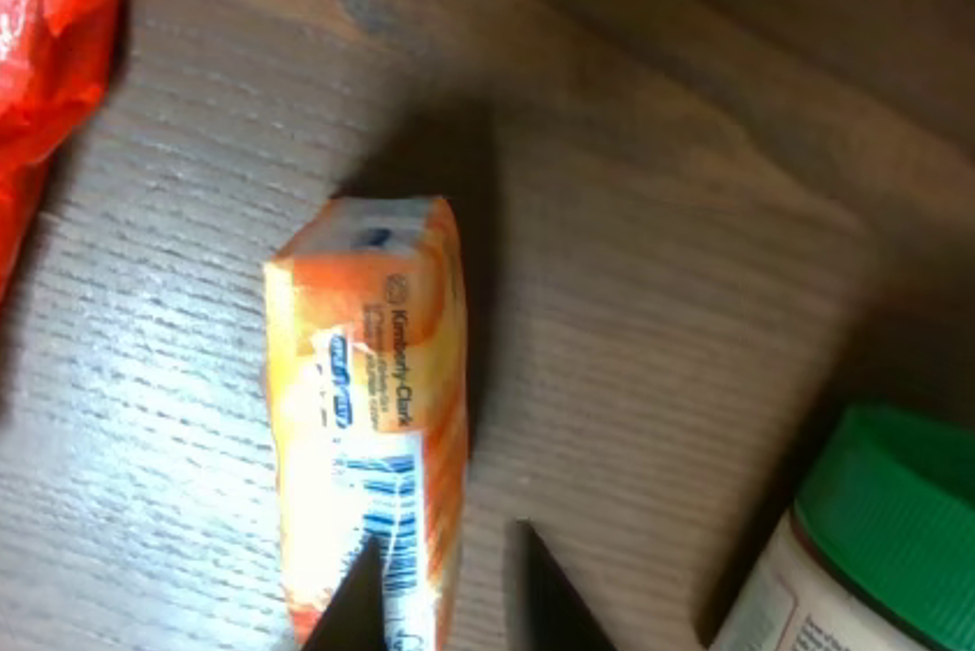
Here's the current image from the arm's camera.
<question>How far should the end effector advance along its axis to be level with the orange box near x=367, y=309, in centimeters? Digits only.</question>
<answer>2.2</answer>
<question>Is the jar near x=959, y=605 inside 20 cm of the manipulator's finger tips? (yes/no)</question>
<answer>Yes</answer>
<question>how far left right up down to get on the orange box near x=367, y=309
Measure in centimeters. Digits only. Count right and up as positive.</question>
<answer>(-0.9, 2.9)</answer>
